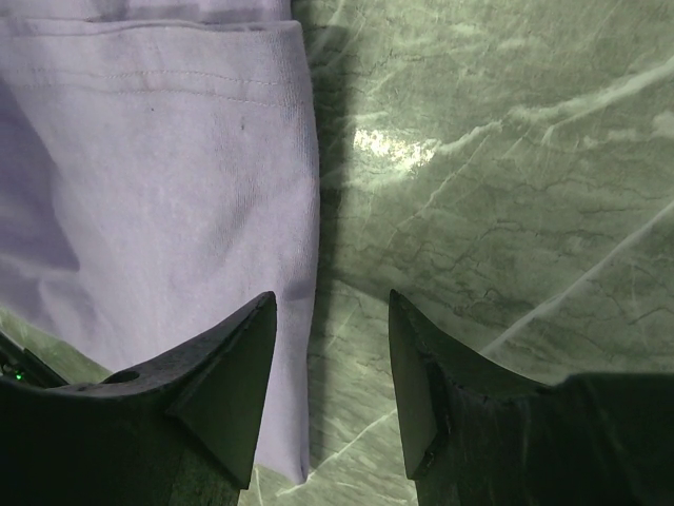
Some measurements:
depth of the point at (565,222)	108 millimeters
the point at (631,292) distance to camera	107 millimeters
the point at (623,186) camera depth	98 millimeters
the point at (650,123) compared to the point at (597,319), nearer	The point at (650,123)
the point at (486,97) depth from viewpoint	105 millimeters
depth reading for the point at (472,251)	126 millimeters
